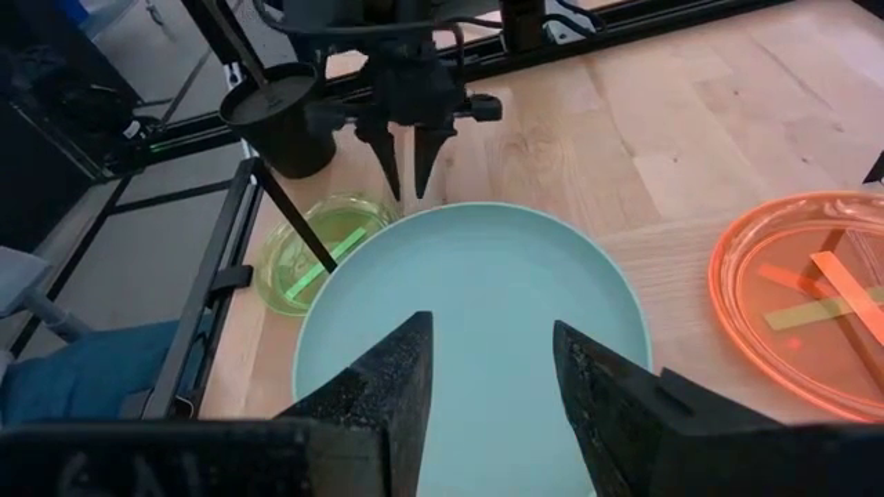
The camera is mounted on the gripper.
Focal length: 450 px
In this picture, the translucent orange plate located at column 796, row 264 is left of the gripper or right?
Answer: Right
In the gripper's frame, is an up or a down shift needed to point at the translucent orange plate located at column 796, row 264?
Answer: Down
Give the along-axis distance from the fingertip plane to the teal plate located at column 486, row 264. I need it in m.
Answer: 0.172 m
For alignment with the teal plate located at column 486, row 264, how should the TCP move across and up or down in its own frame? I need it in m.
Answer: 0.015 m to the right, 0.055 m down
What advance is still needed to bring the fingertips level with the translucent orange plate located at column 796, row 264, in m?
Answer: 0.160 m
